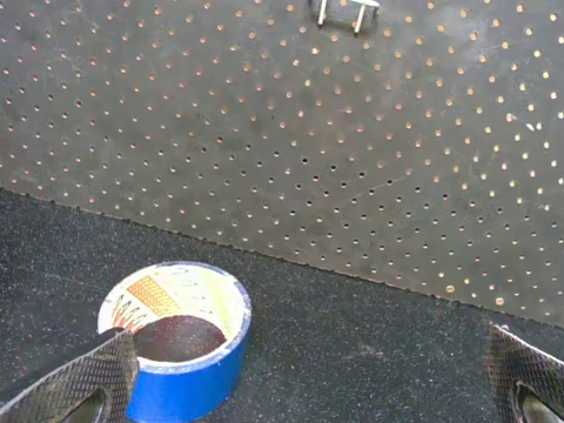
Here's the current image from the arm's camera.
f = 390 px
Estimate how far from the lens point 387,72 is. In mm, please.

303 millimetres or so.

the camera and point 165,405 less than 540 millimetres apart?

yes

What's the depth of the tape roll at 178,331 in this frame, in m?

The tape roll at 178,331 sits about 0.287 metres away.

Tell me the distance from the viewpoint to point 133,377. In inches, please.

3.9 inches or so.

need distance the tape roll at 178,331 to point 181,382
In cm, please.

~8.2 centimetres

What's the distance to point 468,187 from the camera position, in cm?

Depth: 32.8 centimetres.

